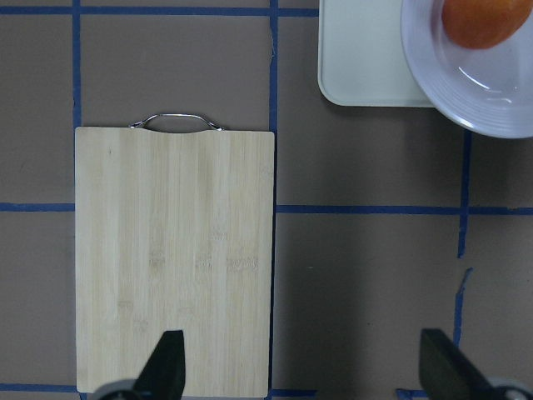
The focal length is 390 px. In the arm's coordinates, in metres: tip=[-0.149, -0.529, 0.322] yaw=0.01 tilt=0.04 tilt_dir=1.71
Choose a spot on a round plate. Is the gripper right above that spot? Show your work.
Round plate: pixel (480, 87)
Where the gripper would land: (280, 230)
Error right in the image: about 0.247 m
Error up in the image: about 0.176 m
Image right, in the arm's axes = (cos(yaw), sin(yaw)) = (cos(0.01), sin(0.01)) = (1.000, 0.010)
Image up, in the arm's axes = (-sin(yaw), cos(yaw)) = (-0.010, 1.000)
Move = error right * image right + error up * image up = 0.247 * (1.000, 0.010) + 0.176 * (-0.010, 1.000) = (0.245, 0.178) m
New position = tip + move = (-0.149, -0.529) + (0.245, 0.178) = (0.096, -0.351) m
Distance to move = sqrt(0.245^2 + 0.178^2) = 0.303 m
Lined up (within 0.02 m)? 0.303 >= 0.02, so no
